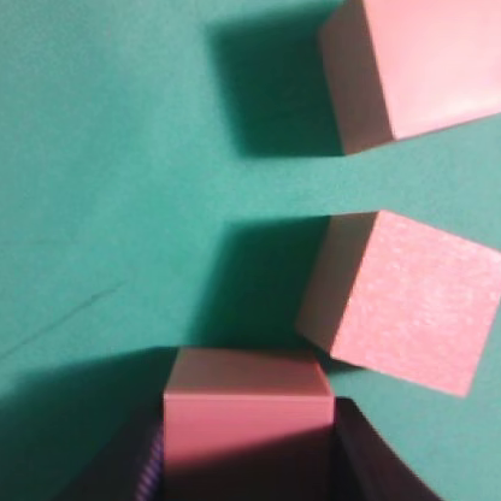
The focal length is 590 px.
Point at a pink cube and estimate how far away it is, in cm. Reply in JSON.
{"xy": [402, 298], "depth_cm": 11.5}
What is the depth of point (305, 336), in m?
0.13
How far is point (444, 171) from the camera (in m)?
0.15
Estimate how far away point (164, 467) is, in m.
0.11
